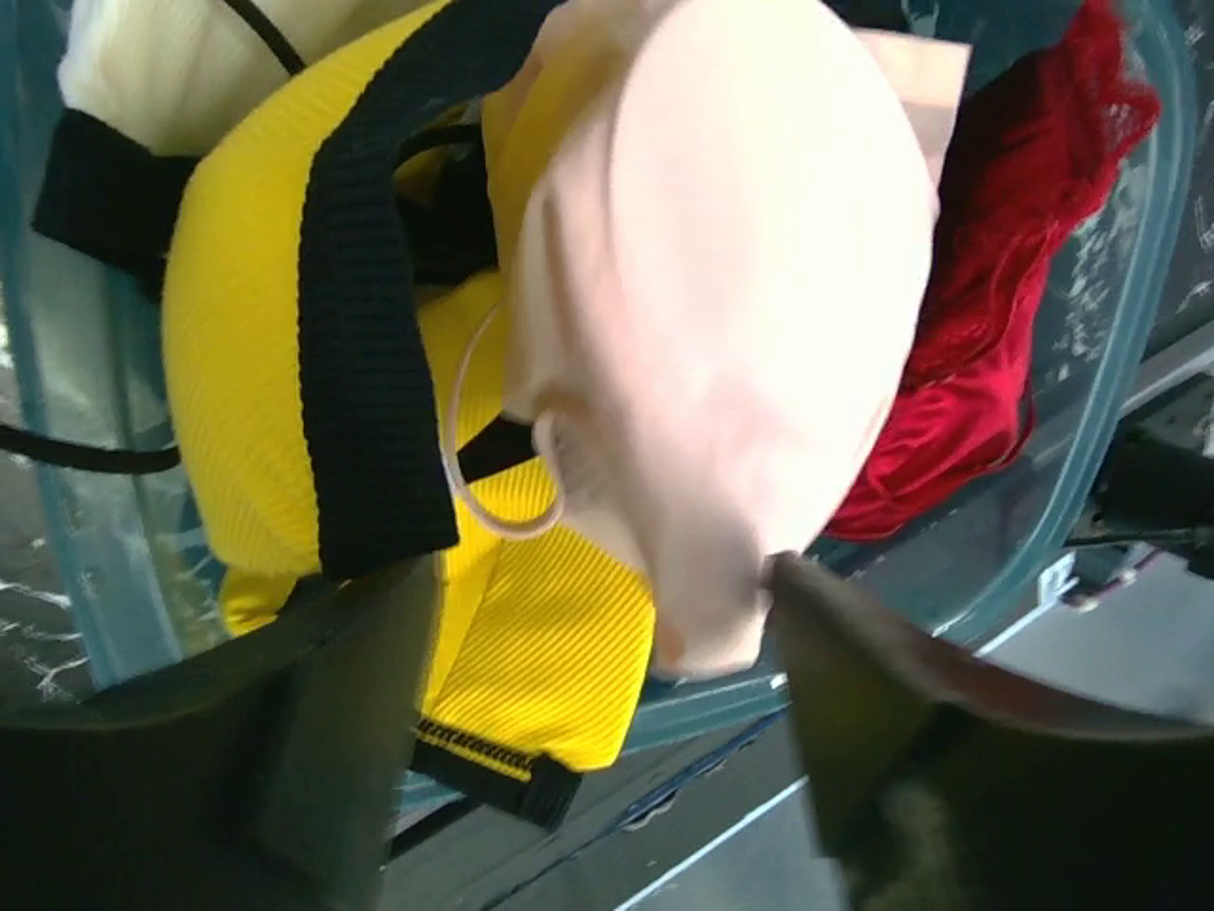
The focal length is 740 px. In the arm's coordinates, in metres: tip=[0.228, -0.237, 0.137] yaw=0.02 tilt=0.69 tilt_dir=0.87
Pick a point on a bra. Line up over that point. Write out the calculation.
Bra: at (740, 323)
Going straight down, the gripper lands at: (600, 558)
Offset right in the image ~ 0.021 m
Offset up in the image ~ 0.048 m
Image right, in the arm's axes = (cos(yaw), sin(yaw)) = (cos(0.02), sin(0.02)) = (1.000, 0.020)
Image up, in the arm's axes = (-sin(yaw), cos(yaw)) = (-0.020, 1.000)
Move = offset right * image right + offset up * image up = 0.021 * (1.000, 0.020) + 0.048 * (-0.020, 1.000) = (0.020, 0.048) m
New position = tip + move = (0.228, -0.237) + (0.020, 0.048) = (0.248, -0.189) m
Length of the move = sqrt(0.020**2 + 0.048**2) = 0.052 m
Lined up already (within 0.02 m)? 0.052 >= 0.02, so no
